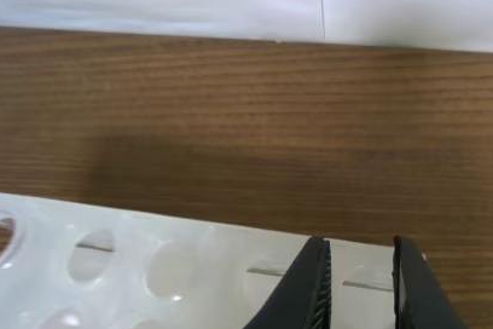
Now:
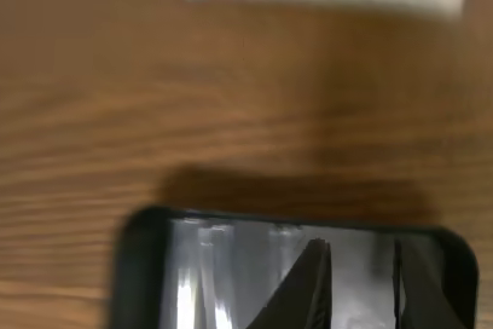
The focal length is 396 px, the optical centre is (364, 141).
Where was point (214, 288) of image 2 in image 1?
out of view
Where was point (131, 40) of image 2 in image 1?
out of view
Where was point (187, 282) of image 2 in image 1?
out of view
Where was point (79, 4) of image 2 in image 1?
out of view
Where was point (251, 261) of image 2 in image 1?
out of view
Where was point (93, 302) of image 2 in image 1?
out of view
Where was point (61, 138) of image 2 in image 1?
out of view
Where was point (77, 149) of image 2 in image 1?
out of view
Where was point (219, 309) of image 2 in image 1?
out of view
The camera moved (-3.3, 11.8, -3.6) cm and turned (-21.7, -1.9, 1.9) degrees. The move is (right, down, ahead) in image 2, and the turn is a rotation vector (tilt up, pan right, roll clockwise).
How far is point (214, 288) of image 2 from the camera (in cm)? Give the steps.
In image 1: out of view, so can't triangulate
Depth by eye ≈ 23.0 cm
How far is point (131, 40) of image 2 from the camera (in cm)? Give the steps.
In image 1: out of view, so can't triangulate
Depth by eye ≈ 25.4 cm
